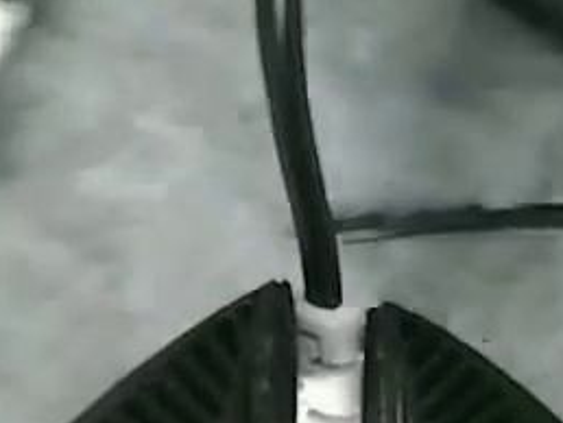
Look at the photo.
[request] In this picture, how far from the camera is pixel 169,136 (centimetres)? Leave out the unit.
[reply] 14.7
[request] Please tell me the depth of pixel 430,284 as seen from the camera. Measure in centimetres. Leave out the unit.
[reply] 15.5
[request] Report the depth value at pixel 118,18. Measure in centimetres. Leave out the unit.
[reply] 13.8
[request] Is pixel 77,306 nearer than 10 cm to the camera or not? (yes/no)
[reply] No
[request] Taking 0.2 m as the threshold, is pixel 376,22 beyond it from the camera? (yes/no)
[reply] No
